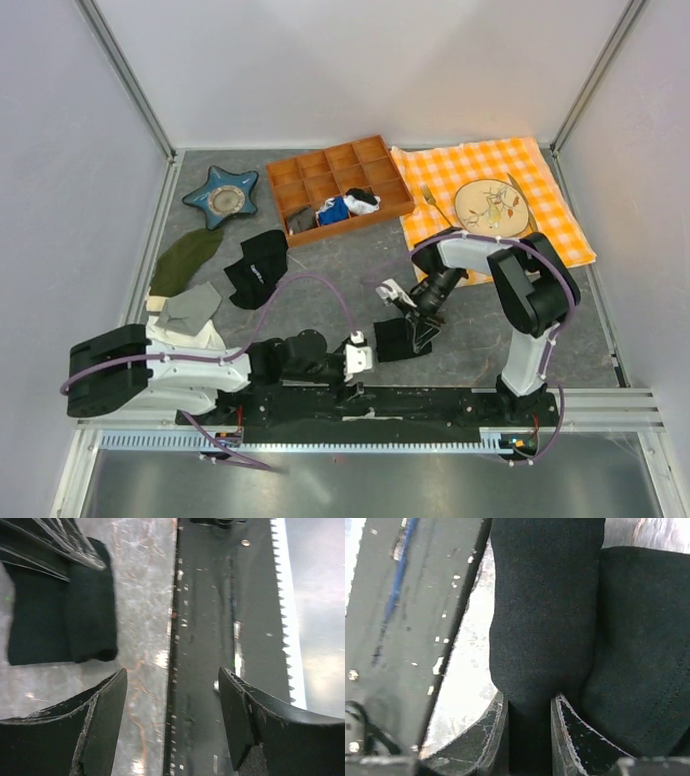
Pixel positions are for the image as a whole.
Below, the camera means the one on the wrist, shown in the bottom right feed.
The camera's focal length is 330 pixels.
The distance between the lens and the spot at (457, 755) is 3.2 inches.
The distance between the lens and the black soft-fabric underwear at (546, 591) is 4.9 inches.
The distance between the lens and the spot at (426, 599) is 8.7 inches.
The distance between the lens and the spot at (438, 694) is 8.6 inches.
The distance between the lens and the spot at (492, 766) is 3.3 inches.
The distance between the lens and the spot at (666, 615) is 5.0 inches.
